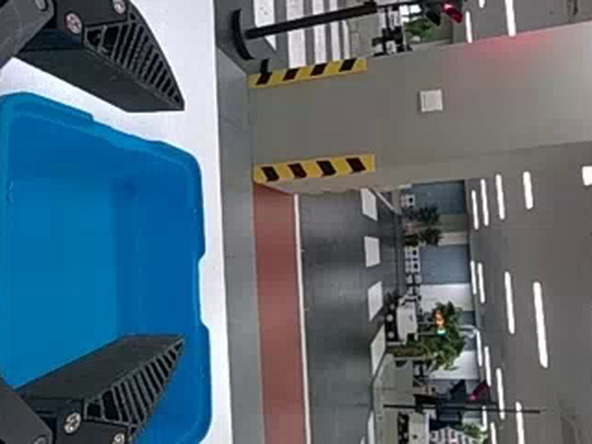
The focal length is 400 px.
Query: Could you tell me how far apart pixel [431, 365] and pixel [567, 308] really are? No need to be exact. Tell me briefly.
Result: Just about 4.6 meters.
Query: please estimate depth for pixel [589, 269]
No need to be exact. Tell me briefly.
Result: Roughly 3.9 meters from the viewpoint.
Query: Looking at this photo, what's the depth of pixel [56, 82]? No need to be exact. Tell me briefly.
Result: Approximately 0.4 meters.
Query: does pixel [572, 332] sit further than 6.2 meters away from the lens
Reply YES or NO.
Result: NO
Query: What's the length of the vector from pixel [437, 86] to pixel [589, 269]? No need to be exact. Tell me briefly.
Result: About 3.0 meters.
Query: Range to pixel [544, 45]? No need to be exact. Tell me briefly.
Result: About 2.1 meters.
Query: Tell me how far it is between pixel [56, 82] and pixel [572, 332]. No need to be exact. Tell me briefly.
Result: 5.7 meters
